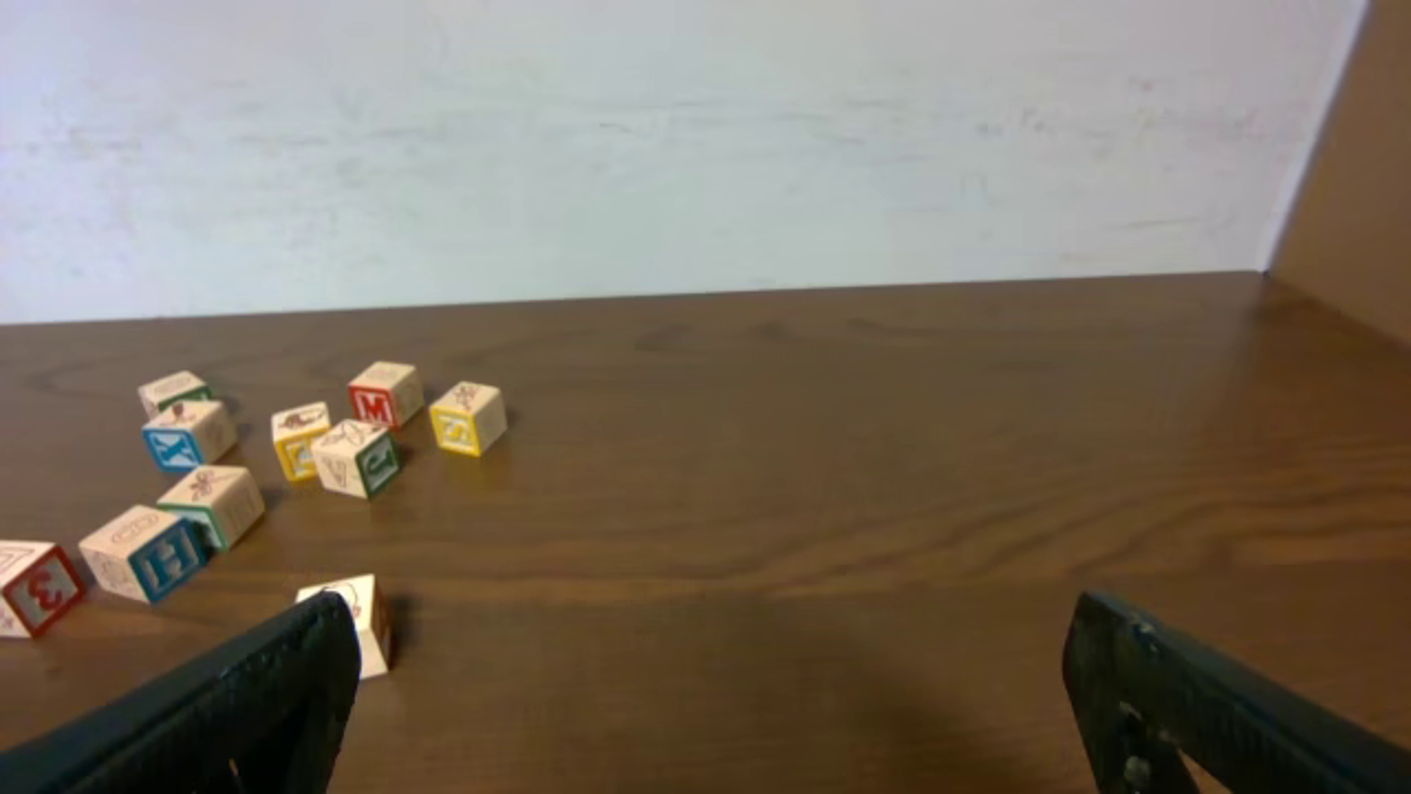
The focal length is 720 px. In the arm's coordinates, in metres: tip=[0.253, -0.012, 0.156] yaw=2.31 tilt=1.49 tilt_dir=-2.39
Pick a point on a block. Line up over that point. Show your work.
Block: pixel (144, 552)
Going straight down, the gripper lands: below the image
Gap right in the image ≈ -0.259 m
Gap up in the image ≈ 0.175 m
Image right, in the arm's axes = (cos(yaw), sin(yaw)) = (cos(2.31), sin(2.31)) = (-0.674, 0.739)
Image up, in the arm's axes = (-sin(yaw), cos(yaw)) = (-0.739, -0.674)
Move = gap right * image right + gap up * image up = -0.259 * (-0.674, 0.739) + 0.175 * (-0.739, -0.674) = (0.045, -0.309) m
Goal = tip + move = (0.253, -0.012) + (0.045, -0.309) = (0.298, -0.321) m
Distance to move = sqrt(0.045^2 + (-0.309)^2) = 0.312 m
Already lined up (within 0.02 m)? 0.312 >= 0.02, so no
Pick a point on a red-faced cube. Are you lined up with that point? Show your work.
Red-faced cube: pixel (384, 389)
Going straight down, the gripper lands: below the image
Gap right in the image ≈ -0.200 m
Gap up in the image ≈ 0.311 m
Image right, in the arm's axes = (cos(yaw), sin(yaw)) = (cos(2.31), sin(2.31)) = (-0.674, 0.739)
Image up, in the arm's axes = (-sin(yaw), cos(yaw)) = (-0.739, -0.674)
Move = gap right * image right + gap up * image up = -0.200 * (-0.674, 0.739) + 0.311 * (-0.739, -0.674) = (-0.095, -0.357) m
Goal = tip + move = (0.253, -0.012) + (-0.095, -0.357) = (0.158, -0.369) m
Distance to move = sqrt((-0.095)^2 + (-0.357)^2) = 0.369 m
Lined up (within 0.02 m)? 0.369 >= 0.02, so no
